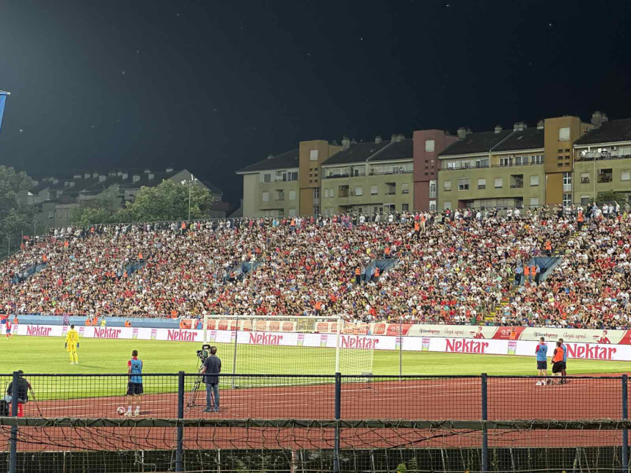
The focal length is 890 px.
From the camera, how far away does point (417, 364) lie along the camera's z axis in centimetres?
3888

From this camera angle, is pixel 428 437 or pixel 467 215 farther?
pixel 467 215

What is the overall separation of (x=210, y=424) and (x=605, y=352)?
33615mm

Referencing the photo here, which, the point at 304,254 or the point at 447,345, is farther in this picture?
the point at 304,254

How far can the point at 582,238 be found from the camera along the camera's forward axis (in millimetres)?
55156

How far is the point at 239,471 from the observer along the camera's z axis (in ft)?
43.4

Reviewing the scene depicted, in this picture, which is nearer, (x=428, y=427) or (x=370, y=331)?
(x=428, y=427)

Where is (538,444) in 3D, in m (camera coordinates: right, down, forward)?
(3.92, 3.65, 15.68)

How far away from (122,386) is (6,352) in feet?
56.3

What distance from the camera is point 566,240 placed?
5688 centimetres

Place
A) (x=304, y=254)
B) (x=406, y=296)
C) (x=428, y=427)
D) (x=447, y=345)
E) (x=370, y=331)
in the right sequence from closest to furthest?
(x=428, y=427)
(x=370, y=331)
(x=447, y=345)
(x=406, y=296)
(x=304, y=254)

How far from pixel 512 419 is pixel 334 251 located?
2134 inches

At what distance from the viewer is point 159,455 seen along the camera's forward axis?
43.9 feet

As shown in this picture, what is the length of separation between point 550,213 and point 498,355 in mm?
18355

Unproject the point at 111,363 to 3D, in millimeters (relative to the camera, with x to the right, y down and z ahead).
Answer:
(-8911, 5535, 39000)

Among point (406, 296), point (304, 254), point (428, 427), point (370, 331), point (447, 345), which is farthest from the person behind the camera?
point (304, 254)

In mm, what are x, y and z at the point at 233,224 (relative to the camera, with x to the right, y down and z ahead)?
(-7209, -1035, 78812)

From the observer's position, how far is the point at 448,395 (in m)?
25.4

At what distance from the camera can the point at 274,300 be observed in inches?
2477

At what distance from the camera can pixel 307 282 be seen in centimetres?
6412

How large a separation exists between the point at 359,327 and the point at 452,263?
78.9ft

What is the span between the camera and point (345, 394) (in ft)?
70.9

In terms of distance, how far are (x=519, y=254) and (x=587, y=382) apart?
30.7 metres
